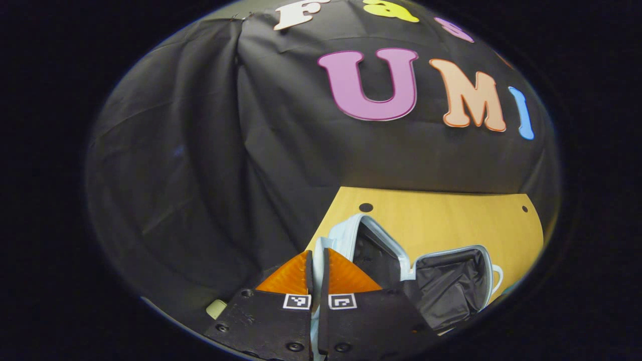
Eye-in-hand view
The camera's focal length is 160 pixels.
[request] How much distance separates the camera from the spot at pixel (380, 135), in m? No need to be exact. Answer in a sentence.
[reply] The distance between the lens and the spot at pixel (380, 135) is 0.52 metres.
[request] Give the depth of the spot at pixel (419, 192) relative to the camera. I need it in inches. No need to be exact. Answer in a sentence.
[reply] The estimated depth of the spot at pixel (419, 192) from the camera is 23 inches.
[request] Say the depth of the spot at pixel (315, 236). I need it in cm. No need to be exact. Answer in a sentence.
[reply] From the viewpoint of this photo, the spot at pixel (315, 236) is 50 centimetres away.
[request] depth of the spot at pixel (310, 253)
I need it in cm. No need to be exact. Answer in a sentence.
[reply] The z-distance from the camera to the spot at pixel (310, 253) is 13 centimetres.
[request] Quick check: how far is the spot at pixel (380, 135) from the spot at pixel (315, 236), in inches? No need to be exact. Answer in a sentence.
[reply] As the crow flies, the spot at pixel (380, 135) to the spot at pixel (315, 236) is 18 inches.
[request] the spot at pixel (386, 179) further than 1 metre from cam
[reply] no
